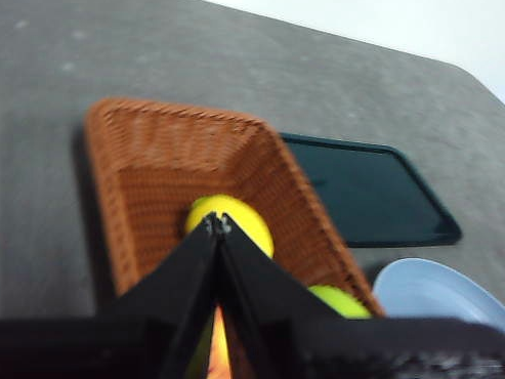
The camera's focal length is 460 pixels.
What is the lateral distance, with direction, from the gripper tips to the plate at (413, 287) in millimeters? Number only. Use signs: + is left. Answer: -195
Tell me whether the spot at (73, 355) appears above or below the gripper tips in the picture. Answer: below
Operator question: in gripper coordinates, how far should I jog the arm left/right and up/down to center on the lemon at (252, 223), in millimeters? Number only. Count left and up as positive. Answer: [-26, -118]
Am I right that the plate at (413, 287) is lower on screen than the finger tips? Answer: yes
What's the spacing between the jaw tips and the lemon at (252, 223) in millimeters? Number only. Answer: 239
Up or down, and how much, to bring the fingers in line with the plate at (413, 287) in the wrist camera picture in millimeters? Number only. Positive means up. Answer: -236
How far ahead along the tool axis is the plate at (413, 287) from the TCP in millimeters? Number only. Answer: 281
